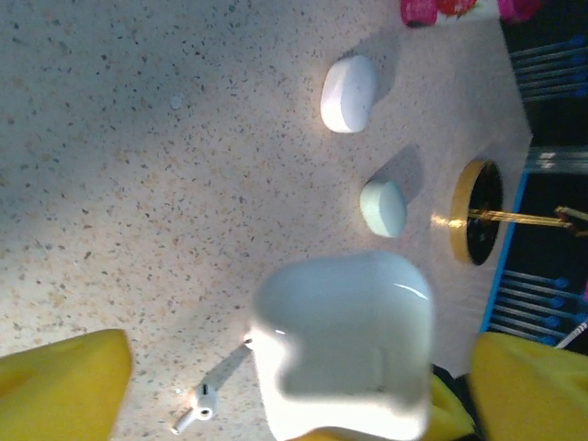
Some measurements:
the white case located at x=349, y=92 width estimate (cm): 4.3
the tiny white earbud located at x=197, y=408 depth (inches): 8.7
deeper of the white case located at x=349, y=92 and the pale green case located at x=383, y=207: pale green case
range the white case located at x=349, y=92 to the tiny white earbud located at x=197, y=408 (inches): 9.4
